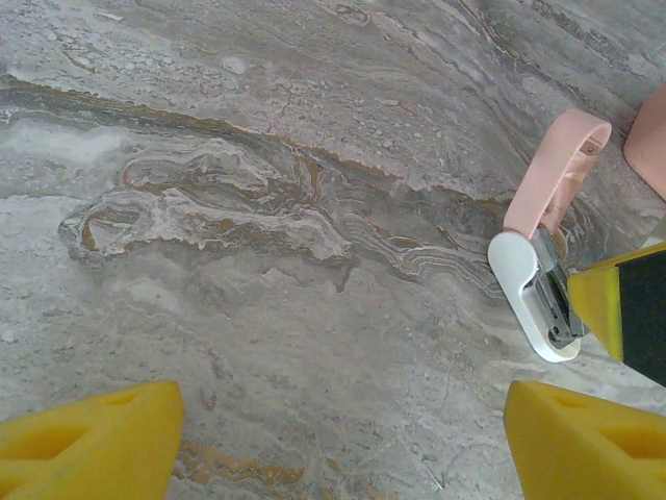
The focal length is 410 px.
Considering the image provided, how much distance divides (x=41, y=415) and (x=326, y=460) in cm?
9.1

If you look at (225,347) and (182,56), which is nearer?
(225,347)

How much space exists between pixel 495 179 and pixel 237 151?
146 mm

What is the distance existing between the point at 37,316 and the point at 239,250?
0.066 metres

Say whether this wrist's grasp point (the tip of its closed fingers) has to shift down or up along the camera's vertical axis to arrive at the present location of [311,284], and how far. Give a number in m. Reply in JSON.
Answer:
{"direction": "up", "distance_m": 0.022}

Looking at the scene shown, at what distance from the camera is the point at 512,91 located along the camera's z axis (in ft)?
0.914

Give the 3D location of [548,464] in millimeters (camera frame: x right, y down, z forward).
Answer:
(39, 39, 75)

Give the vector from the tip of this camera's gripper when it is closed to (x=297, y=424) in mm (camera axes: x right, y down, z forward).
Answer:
(-15, 24, 45)

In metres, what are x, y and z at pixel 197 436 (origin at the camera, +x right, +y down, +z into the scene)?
(-0.043, 0.057, 0.125)

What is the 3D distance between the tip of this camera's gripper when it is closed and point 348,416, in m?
0.058

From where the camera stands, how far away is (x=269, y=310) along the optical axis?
0.491 ft

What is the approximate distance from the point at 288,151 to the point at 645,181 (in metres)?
0.277

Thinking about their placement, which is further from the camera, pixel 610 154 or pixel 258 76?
pixel 610 154

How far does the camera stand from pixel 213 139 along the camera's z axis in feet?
0.556

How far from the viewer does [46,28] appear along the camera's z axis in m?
0.160

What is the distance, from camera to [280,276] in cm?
15.7

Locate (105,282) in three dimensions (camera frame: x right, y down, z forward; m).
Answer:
(-0.076, 0.010, 0.132)

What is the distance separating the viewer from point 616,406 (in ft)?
0.245

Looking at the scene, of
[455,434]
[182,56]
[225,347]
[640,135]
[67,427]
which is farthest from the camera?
[640,135]

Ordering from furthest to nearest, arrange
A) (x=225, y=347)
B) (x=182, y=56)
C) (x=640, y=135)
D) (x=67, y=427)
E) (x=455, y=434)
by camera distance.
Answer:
(x=640, y=135) > (x=182, y=56) > (x=455, y=434) > (x=225, y=347) > (x=67, y=427)

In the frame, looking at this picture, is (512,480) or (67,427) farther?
(512,480)

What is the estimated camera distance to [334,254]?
0.170 m

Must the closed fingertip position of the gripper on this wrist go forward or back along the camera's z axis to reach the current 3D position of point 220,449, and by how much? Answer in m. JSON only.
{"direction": "forward", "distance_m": 0.033}

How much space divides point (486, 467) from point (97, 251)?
0.538ft

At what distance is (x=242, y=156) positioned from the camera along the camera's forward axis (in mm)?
172

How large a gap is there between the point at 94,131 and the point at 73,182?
0.076 feet

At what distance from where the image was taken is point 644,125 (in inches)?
11.76
